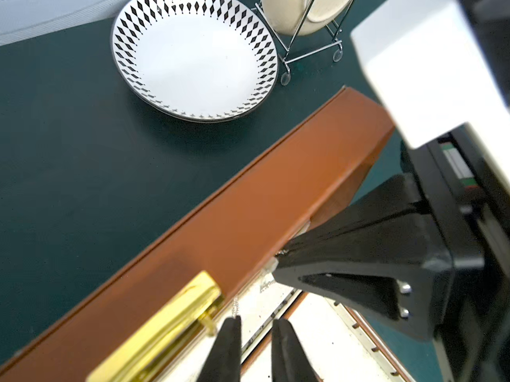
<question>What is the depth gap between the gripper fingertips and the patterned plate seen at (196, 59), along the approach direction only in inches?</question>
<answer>11 inches.</answer>
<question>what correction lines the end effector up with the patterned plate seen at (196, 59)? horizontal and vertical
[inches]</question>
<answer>3 inches to the left and 3 inches up.</answer>
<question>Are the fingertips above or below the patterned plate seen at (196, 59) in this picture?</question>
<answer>Below.</answer>
